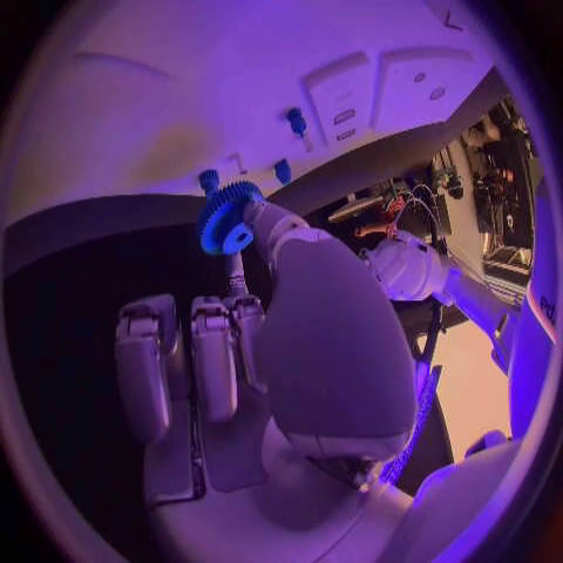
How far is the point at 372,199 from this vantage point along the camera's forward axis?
4.012 feet

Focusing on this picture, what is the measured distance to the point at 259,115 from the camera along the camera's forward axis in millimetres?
105

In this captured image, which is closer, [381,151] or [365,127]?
[365,127]

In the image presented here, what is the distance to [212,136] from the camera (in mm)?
107

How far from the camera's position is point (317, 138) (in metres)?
0.161

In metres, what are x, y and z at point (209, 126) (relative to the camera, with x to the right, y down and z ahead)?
(-0.053, -0.098, 0.095)

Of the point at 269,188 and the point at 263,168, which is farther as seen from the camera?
the point at 269,188

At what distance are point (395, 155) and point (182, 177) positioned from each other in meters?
0.405

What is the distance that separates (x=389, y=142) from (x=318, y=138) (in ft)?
0.536

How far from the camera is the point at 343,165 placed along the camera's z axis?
265mm

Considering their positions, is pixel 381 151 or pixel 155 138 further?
pixel 381 151

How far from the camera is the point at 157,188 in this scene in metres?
0.127

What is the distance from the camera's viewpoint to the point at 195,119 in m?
0.082

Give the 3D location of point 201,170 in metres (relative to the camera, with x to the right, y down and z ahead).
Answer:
(-0.081, -0.095, 0.142)

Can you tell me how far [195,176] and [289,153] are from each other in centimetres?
11.8

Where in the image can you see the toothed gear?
(228, 217)

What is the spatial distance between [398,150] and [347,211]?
4.244 feet

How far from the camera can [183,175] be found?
0.134 meters
